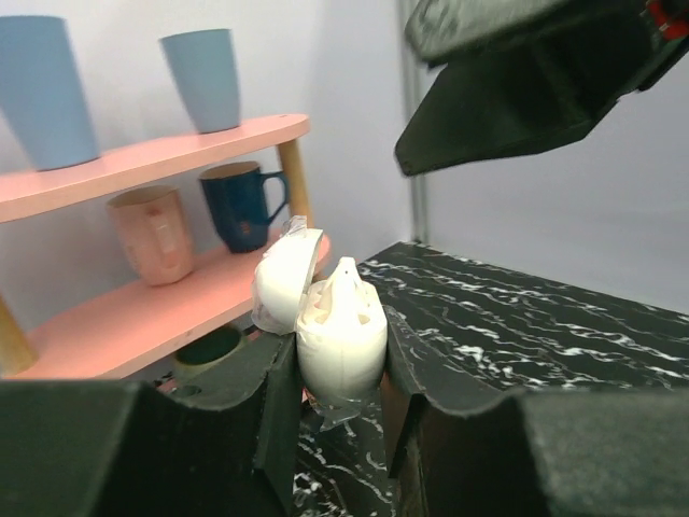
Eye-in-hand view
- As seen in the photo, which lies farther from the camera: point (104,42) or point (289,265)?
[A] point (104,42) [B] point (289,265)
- [A]
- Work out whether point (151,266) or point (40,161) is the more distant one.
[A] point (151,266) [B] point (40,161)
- [A]
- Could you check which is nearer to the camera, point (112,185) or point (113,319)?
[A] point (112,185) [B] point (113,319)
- [A]
